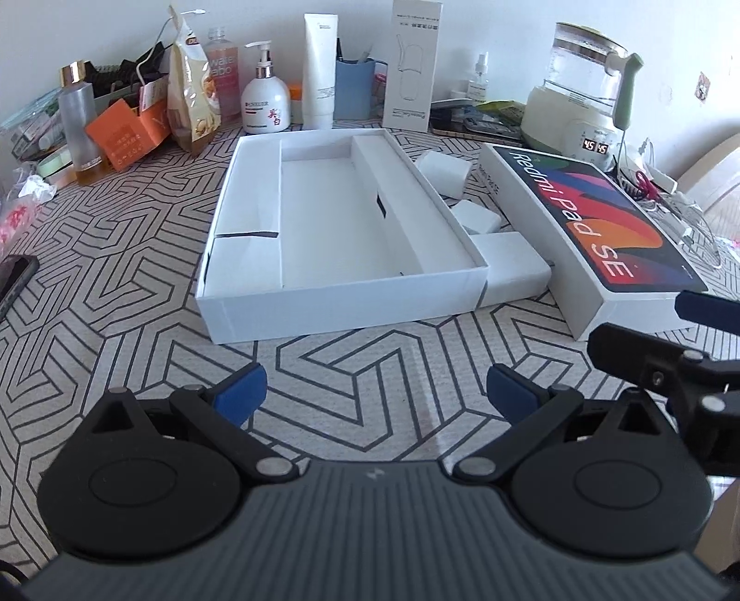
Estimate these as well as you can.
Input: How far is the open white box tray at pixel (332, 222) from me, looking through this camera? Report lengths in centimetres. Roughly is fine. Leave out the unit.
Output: 29
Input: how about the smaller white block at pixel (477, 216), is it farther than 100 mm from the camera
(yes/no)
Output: yes
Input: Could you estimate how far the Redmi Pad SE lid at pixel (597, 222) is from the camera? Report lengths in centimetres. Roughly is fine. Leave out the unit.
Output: 26
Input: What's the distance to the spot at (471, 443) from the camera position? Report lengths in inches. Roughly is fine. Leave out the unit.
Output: 6
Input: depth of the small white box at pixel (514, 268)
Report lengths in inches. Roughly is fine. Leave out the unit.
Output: 9
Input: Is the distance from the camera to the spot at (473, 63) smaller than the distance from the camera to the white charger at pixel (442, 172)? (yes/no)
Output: no
